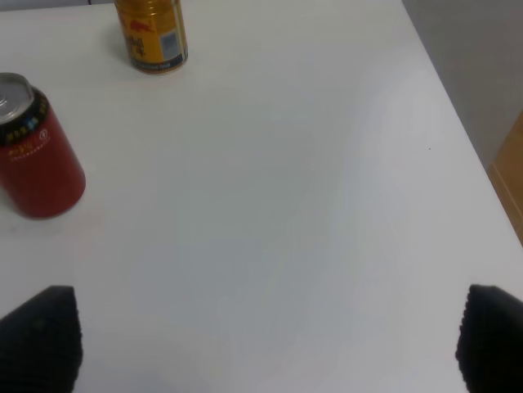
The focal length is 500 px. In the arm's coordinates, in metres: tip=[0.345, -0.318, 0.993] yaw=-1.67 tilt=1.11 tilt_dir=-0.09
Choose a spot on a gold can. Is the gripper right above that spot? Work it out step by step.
Gold can: at (151, 33)
Spot straight below the gripper: below the picture
Error right in the picture: about -0.105 m
Error up in the picture: about 0.397 m
Picture right, in the arm's axes = (cos(yaw), sin(yaw)) = (cos(-1.67), sin(-1.67)) = (-0.099, -0.995)
Picture up, in the arm's axes = (-sin(yaw), cos(yaw)) = (0.995, -0.099)
Move = error right * picture right + error up * picture up = -0.105 * (-0.099, -0.995) + 0.397 * (0.995, -0.099) = (0.405, 0.065) m
Goal = tip + move = (0.345, -0.318) + (0.405, 0.065) = (0.750, -0.253) m
Length of the move = sqrt(0.405^2 + 0.065^2) = 0.410 m
Lined up (within 0.02 m)? 0.410 >= 0.02, so no
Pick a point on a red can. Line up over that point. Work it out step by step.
Red can: at (33, 151)
Spot straight below the gripper: below the picture
Error right in the picture: about -0.167 m
Error up in the picture: about 0.216 m
Picture right, in the arm's axes = (cos(yaw), sin(yaw)) = (cos(-1.67), sin(-1.67)) = (-0.099, -0.995)
Picture up, in the arm's axes = (-sin(yaw), cos(yaw)) = (0.995, -0.099)
Move = error right * picture right + error up * picture up = -0.167 * (-0.099, -0.995) + 0.216 * (0.995, -0.099) = (0.231, 0.145) m
Goal = tip + move = (0.345, -0.318) + (0.231, 0.145) = (0.576, -0.173) m
Length of the move = sqrt(0.231^2 + 0.145^2) = 0.273 m
Lined up before the move (within 0.02 m)? 0.273 >= 0.02, so no
